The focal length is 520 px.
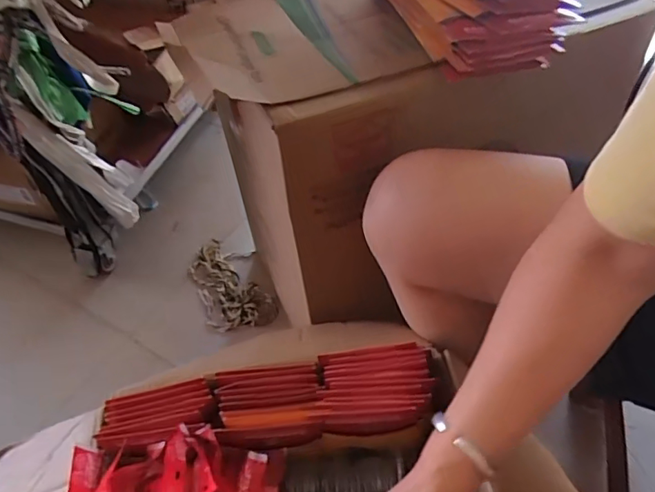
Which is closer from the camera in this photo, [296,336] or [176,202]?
[296,336]

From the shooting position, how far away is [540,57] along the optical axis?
1.686 feet

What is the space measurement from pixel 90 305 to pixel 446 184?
31.17 inches

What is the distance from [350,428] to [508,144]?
37.9 centimetres

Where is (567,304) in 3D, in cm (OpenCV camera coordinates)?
(16.1, 3.9, 34.5)

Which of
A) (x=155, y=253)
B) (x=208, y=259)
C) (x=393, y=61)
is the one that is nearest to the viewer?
(x=393, y=61)

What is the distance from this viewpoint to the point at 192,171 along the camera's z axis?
113.8 cm

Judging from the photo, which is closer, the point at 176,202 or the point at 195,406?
the point at 195,406

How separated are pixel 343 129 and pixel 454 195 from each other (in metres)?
0.14

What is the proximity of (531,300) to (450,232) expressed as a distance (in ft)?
0.39

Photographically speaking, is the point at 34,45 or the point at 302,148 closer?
the point at 302,148

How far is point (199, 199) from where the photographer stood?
112.4 centimetres

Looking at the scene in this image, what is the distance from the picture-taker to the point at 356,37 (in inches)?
23.66

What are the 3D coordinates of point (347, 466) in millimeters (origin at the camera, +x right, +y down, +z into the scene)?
(22, 239, 558)

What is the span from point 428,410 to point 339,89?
13.38 inches

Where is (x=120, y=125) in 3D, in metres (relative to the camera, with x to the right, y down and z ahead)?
(-0.429, -0.250, 1.073)

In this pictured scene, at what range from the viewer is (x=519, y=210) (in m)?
0.46

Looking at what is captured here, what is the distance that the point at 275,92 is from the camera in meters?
0.54

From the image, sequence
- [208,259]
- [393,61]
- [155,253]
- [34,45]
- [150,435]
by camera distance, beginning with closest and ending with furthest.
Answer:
[150,435] < [393,61] < [34,45] < [208,259] < [155,253]

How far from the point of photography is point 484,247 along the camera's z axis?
0.47 meters

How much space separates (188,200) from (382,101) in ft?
2.35

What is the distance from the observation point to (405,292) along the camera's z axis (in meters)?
0.54

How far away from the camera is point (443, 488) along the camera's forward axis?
0.35 m
